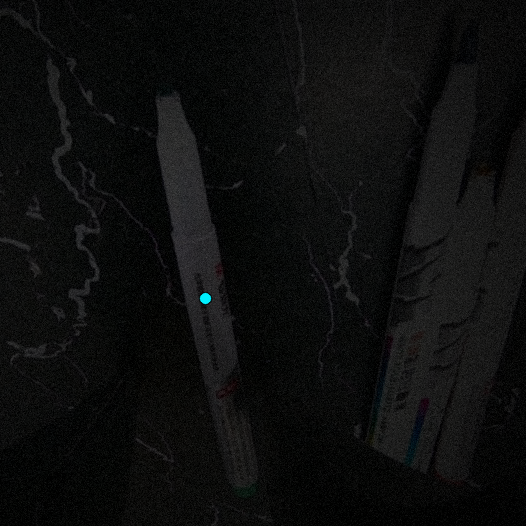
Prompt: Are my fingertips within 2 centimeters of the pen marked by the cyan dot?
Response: No

